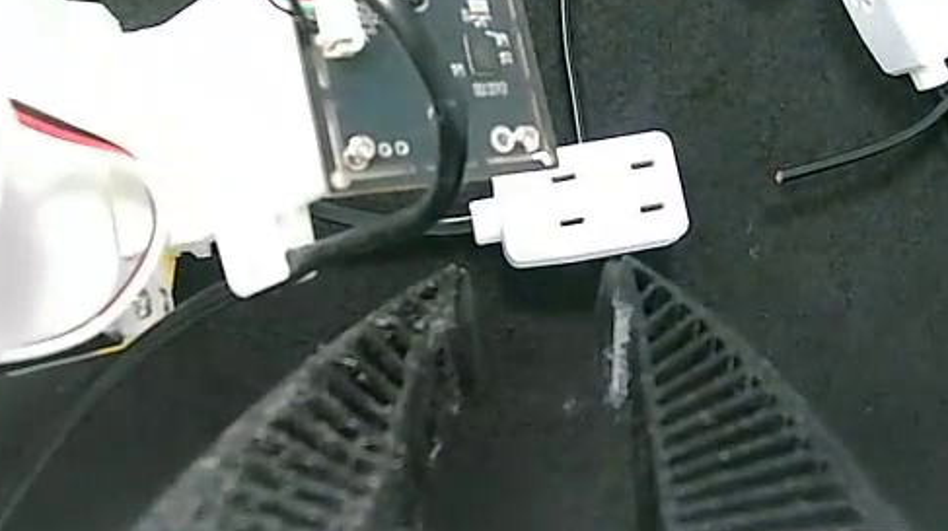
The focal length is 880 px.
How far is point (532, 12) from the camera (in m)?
0.27
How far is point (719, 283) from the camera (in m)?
0.26
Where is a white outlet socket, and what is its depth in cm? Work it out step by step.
Location: (583, 199)
Edges: (474, 222), (681, 184)
Apparent size = √((681 − 474)² + (222 − 184)²) = 210 px
True size ≈ 5.7 cm
Depth = focal length × true size ÷ apparent size = 880 × 5.7 ÷ 210 = 23.9 cm
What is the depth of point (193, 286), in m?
0.23
